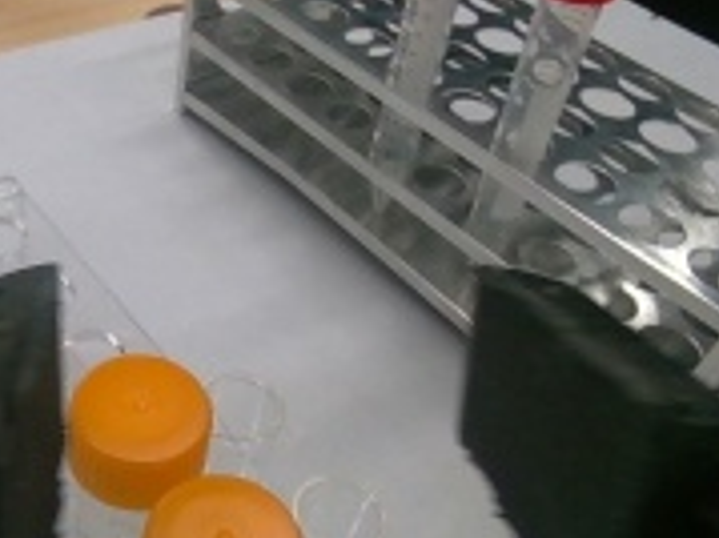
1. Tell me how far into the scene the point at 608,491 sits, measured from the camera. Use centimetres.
~8.1 cm
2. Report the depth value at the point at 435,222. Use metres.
~0.309 m
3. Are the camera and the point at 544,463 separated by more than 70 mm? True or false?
true
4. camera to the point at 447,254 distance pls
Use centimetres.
~32.0 cm
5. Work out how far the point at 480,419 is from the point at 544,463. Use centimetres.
~1.5 cm
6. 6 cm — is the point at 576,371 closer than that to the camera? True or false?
false
